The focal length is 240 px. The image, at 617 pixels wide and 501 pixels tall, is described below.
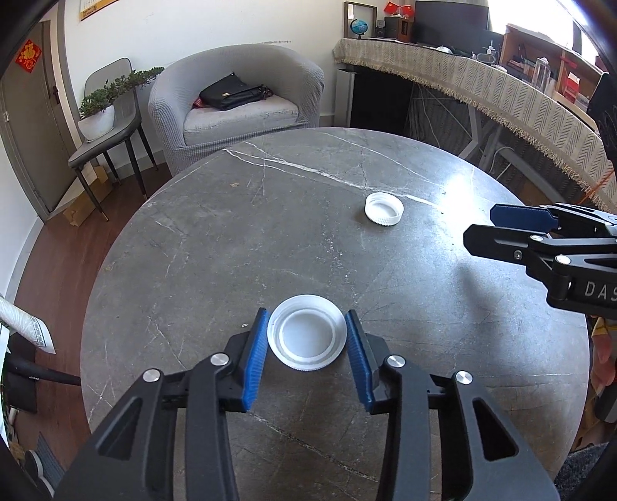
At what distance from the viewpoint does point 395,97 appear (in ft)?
3.980

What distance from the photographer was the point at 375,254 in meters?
0.159

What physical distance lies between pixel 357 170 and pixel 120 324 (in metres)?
0.248

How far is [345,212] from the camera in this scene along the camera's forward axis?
0.186 meters

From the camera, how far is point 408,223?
17.9cm

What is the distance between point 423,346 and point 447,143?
1.513 meters

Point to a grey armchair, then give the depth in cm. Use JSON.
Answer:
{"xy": [235, 100], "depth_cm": 85.6}

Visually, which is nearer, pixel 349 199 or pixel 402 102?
pixel 349 199

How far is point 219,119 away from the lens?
0.775m

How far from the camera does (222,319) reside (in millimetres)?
128

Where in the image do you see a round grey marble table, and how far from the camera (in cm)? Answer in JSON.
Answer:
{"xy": [193, 247], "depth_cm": 16.2}

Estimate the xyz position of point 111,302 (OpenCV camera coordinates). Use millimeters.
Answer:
(-145, 35, 130)

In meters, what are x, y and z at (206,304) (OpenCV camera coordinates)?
(-0.061, 0.030, 0.134)

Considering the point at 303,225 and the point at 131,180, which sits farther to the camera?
the point at 131,180

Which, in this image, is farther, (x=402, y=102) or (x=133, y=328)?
(x=402, y=102)

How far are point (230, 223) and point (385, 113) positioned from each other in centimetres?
155.3

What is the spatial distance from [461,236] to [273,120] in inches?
35.17

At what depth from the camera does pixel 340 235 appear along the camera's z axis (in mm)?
170

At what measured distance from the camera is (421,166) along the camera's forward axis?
0.793 ft
